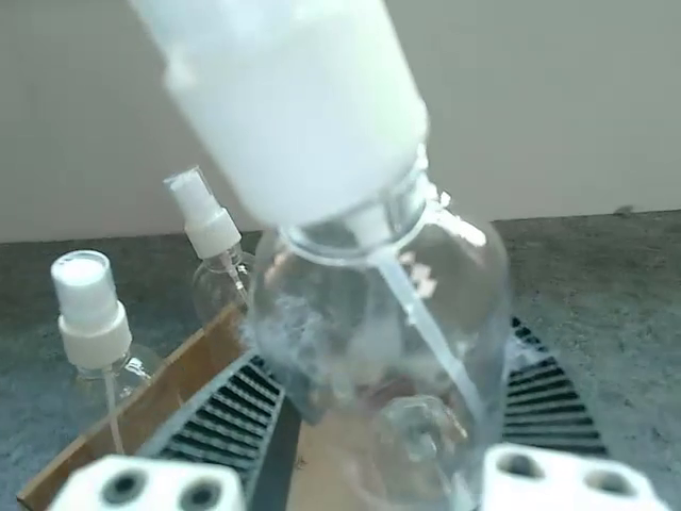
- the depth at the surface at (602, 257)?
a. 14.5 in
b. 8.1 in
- a
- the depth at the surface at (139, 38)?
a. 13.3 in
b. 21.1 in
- a
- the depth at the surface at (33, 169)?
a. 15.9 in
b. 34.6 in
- a
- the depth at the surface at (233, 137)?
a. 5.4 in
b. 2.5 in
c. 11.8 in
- b
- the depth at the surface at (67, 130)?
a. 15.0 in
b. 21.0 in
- a
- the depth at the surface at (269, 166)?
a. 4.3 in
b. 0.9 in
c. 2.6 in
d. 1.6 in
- c
